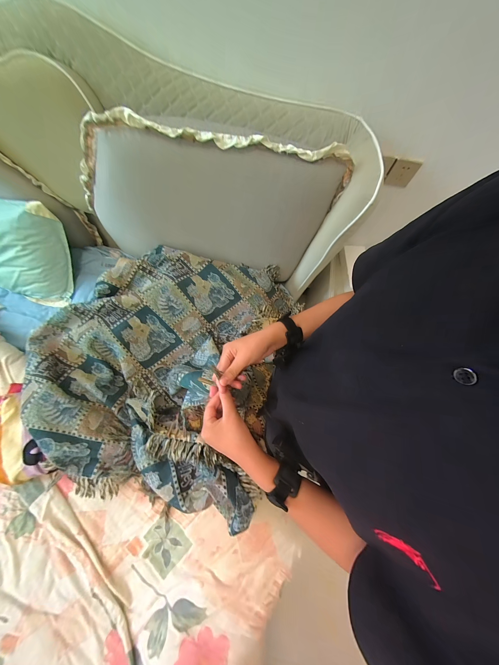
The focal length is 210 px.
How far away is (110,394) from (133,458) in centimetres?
22.4

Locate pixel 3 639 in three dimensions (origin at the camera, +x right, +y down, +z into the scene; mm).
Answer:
(-626, 784, 534)

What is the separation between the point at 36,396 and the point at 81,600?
1.861 feet

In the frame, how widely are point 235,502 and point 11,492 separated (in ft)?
2.332

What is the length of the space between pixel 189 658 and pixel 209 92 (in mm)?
1447

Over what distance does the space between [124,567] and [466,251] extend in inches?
38.33

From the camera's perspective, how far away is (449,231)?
0.606 feet

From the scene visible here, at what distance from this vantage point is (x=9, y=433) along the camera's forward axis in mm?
601

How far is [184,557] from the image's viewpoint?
0.580 meters

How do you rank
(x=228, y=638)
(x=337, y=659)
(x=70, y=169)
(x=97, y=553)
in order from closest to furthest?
(x=228, y=638)
(x=97, y=553)
(x=70, y=169)
(x=337, y=659)

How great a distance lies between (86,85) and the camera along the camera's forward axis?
57.5cm

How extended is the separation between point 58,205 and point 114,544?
3.849 ft

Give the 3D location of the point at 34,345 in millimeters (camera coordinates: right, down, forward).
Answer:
(-705, 41, 686)

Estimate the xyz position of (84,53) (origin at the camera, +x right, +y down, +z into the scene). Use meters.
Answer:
(-0.414, -0.699, 0.524)

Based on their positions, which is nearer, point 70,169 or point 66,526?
point 66,526

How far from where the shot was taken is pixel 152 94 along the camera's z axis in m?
0.583

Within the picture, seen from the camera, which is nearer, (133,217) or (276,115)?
(276,115)

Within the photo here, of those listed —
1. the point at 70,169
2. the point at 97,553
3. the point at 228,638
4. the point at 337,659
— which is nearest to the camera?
the point at 228,638

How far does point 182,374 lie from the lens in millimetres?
497

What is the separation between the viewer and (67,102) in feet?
1.671

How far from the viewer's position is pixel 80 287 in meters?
0.926

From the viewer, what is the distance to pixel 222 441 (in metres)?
0.310

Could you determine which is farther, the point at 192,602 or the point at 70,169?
the point at 70,169
